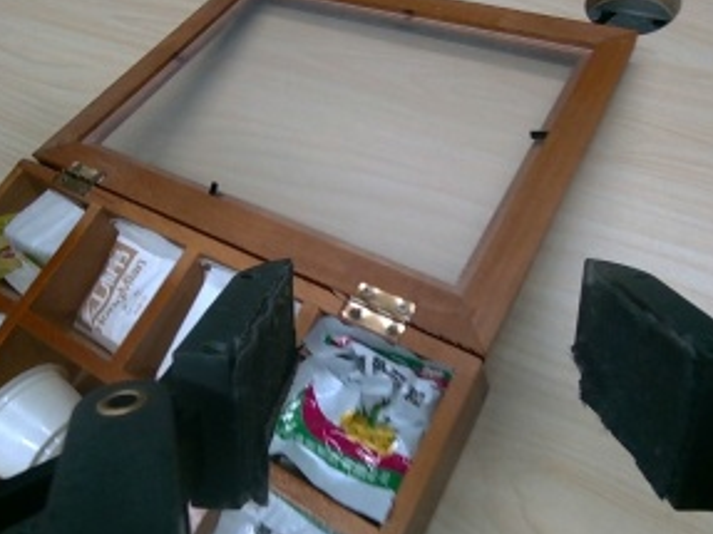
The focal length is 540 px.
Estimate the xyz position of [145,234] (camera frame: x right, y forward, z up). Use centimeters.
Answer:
(-9.6, 25.4, 1.5)

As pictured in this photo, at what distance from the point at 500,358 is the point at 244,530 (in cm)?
12.1

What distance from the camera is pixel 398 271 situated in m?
0.209

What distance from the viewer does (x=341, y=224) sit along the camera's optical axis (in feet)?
0.921

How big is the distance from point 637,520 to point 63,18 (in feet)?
1.618

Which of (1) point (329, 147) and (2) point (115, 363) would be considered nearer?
(2) point (115, 363)

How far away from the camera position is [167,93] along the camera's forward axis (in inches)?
14.09

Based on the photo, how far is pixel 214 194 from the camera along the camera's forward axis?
25.2 centimetres

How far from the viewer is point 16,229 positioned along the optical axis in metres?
0.273

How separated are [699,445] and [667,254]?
0.189 meters

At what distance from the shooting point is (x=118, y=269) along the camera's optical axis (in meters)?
0.261

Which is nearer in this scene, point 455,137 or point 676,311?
point 676,311

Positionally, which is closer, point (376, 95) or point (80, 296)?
point (80, 296)

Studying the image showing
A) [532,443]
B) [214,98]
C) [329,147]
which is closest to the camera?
[532,443]

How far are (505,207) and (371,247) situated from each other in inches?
3.00

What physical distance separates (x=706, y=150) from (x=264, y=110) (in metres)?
0.240

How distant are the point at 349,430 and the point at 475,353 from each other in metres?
0.052

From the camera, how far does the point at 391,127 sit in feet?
0.976

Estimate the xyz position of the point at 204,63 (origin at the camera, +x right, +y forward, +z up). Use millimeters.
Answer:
(-99, 360, 135)

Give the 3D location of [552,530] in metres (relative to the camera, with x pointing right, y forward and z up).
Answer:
(0.074, 0.201, -0.100)

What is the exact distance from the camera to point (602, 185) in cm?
25.1

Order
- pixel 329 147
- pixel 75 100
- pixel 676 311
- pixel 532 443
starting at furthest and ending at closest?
1. pixel 75 100
2. pixel 329 147
3. pixel 532 443
4. pixel 676 311

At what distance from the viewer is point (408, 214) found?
272mm
